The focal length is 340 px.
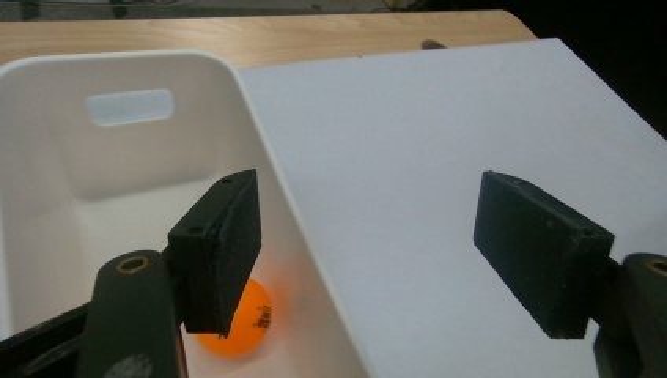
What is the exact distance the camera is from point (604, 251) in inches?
2.64

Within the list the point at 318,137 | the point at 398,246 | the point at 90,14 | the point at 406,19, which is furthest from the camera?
the point at 90,14

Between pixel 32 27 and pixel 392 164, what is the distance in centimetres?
33.7

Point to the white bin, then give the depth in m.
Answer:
(269,185), 0.159 m

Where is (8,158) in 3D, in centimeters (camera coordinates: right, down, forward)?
(-12.8, -1.2, 13.3)

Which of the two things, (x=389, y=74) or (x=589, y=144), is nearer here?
(x=389, y=74)

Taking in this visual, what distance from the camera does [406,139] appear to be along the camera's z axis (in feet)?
1.065

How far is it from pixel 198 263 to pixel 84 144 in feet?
0.535

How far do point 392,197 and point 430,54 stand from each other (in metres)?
0.226

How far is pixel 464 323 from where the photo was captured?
0.243 metres

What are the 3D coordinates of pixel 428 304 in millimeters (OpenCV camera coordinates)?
(68, 82, 242)

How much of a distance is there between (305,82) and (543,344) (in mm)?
294

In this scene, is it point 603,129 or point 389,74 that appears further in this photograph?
point 603,129

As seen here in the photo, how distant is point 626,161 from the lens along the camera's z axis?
0.414 m

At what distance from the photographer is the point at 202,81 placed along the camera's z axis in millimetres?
184

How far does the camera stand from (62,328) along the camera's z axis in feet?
0.194

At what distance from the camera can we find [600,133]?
0.431 meters

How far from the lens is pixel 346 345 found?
4.97 inches
